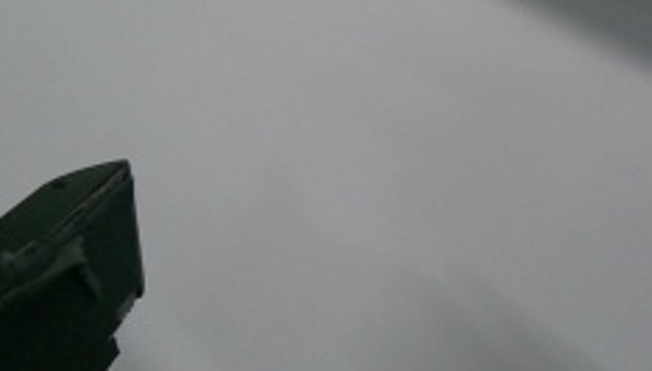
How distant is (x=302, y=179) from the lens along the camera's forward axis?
0.563 feet

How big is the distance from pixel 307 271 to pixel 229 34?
0.314ft

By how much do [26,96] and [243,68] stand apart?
75mm

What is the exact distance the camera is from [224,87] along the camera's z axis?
0.196 meters

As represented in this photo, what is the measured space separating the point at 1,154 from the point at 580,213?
0.173 m

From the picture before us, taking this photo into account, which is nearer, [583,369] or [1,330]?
[1,330]

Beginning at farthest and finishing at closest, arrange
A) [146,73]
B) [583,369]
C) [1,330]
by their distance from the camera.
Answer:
[146,73]
[583,369]
[1,330]

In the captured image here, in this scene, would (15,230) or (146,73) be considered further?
(146,73)

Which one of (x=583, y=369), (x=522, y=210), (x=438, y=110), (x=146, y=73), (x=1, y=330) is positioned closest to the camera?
(x=1, y=330)

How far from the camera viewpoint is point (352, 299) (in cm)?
15.0

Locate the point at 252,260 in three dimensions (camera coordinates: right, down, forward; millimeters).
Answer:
(-19, 19, 160)

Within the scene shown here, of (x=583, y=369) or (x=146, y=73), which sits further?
(x=146, y=73)

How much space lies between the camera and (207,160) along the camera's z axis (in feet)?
0.594

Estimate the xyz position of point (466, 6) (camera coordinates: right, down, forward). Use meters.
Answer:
(0.048, -0.060, 0.199)

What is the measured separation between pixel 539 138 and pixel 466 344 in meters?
0.063

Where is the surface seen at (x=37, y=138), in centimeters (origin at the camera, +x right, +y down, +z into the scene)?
(-9.1, -1.5, 19.6)

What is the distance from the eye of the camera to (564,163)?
161mm

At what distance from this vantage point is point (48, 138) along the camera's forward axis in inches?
7.69

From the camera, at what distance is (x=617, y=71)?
0.174m

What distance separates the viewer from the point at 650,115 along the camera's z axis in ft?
0.538

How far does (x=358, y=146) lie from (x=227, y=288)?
54 millimetres

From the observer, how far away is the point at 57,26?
0.226 meters

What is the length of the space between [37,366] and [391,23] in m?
0.160
